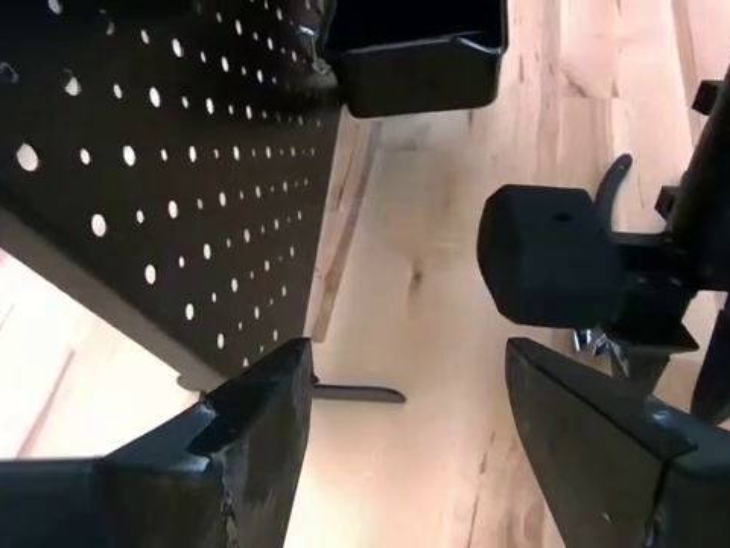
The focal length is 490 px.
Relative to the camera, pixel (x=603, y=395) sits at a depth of 78 mm.
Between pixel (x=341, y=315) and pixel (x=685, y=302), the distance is 193 mm.
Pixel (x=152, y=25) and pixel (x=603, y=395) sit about 174 mm from each other.
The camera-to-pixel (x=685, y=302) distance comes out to 172 mm.
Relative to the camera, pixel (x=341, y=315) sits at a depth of 315 mm.
